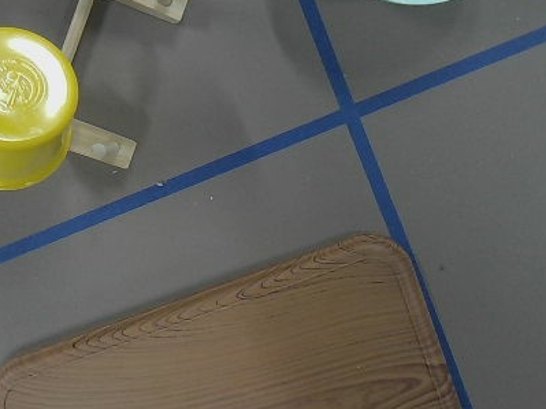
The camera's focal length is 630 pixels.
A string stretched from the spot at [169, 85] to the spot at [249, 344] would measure 181 millimeters.
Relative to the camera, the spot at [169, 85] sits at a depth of 418 millimeters.
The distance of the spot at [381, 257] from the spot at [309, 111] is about 109 millimeters.
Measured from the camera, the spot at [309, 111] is 427 millimeters away.
